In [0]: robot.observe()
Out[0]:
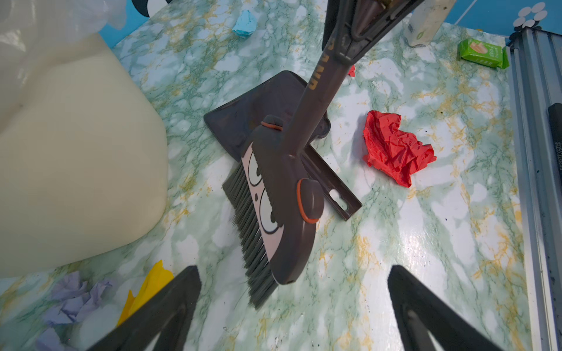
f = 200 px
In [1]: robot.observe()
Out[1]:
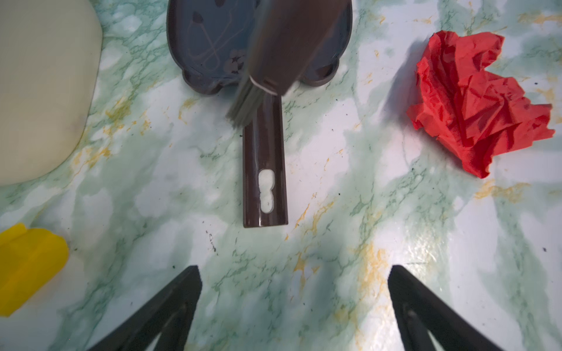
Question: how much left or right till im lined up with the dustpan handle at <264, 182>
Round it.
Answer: 2 cm left

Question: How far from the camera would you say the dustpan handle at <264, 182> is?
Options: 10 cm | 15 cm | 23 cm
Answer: 15 cm

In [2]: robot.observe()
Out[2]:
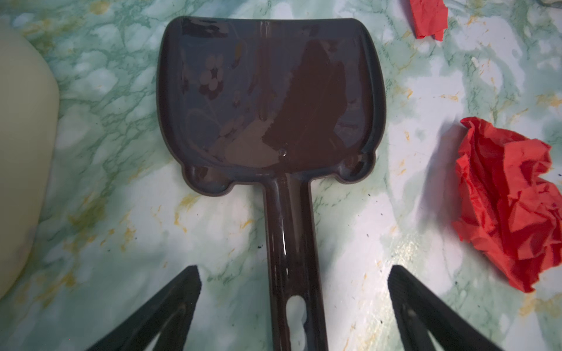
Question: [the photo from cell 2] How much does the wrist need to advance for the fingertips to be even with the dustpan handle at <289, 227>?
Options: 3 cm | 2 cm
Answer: 3 cm

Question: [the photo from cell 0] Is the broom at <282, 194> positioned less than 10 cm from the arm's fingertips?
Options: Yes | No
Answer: Yes

